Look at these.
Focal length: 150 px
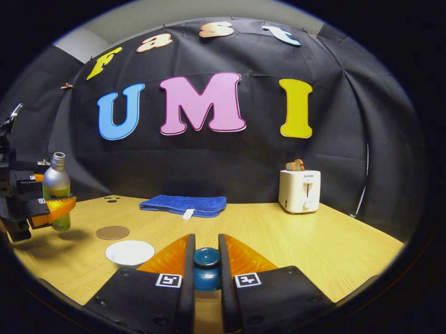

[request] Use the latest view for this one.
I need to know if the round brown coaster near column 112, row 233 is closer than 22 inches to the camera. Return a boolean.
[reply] True
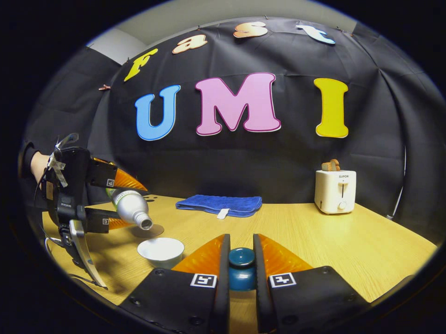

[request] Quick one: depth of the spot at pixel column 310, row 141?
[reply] 20.5 inches.
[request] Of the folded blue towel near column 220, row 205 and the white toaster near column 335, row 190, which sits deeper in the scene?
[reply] The folded blue towel.
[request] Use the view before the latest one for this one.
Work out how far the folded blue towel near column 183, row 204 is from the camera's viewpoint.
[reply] 22.5 inches.
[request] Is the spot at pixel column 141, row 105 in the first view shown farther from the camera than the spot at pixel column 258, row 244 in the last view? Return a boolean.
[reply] True
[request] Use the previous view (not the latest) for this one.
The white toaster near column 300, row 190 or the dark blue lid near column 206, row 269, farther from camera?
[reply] The white toaster.
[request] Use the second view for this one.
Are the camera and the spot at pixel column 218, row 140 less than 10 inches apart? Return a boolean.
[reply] False
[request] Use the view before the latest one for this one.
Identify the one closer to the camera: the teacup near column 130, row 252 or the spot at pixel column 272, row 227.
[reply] The teacup near column 130, row 252.
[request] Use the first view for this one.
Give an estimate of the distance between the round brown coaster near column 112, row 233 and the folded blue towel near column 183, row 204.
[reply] 12.8 inches.
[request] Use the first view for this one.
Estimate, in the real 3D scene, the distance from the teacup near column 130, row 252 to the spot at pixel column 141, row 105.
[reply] 27.4 inches.
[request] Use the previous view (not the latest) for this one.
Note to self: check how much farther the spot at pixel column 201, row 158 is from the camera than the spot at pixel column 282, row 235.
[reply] 12.4 inches.
